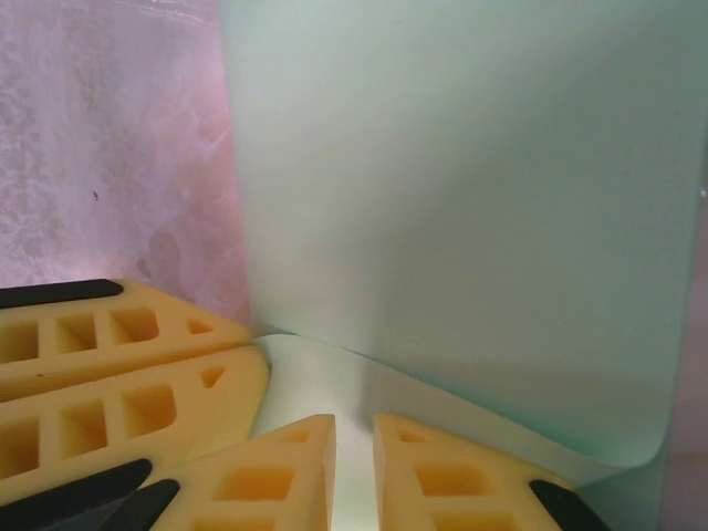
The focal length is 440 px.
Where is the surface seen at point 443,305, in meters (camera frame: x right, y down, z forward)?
(0.015, 0.006, 0.076)

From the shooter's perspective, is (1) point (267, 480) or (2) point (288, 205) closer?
(1) point (267, 480)

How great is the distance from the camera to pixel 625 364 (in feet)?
0.192

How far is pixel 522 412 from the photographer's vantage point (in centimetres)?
7.0

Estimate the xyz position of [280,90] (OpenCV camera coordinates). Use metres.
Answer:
(-0.016, -0.039, 0.094)

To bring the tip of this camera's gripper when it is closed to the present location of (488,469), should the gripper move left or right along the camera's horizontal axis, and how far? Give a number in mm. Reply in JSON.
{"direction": "right", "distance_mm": 20}

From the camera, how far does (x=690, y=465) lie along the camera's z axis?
56 mm

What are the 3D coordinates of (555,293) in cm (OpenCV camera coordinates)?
(2.9, 0.3, 6.3)

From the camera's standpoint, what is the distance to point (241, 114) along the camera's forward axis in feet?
0.344

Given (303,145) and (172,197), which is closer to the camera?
(303,145)

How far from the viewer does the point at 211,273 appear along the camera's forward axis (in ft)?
0.428

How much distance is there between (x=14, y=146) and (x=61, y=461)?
279 millimetres

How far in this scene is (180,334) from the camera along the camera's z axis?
9.2 cm

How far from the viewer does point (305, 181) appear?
9.4 cm

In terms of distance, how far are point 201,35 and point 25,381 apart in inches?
3.47

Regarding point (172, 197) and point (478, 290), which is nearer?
point (478, 290)

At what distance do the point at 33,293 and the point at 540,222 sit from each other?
101 mm

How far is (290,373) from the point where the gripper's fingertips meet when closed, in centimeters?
2.4

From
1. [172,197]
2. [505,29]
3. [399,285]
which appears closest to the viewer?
[505,29]

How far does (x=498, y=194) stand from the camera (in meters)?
0.066

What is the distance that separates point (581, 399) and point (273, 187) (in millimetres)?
76

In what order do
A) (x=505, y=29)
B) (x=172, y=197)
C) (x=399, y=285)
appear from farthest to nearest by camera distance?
(x=172, y=197) > (x=399, y=285) > (x=505, y=29)

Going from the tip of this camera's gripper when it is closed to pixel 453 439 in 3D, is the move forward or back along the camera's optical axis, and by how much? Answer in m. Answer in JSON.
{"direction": "back", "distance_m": 0.017}

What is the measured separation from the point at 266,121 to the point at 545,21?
6.2 centimetres

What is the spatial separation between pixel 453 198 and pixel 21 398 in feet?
0.266

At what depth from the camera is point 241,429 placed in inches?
3.52

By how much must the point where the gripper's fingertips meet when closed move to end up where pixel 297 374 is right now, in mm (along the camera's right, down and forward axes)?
(-15, -10, 13)
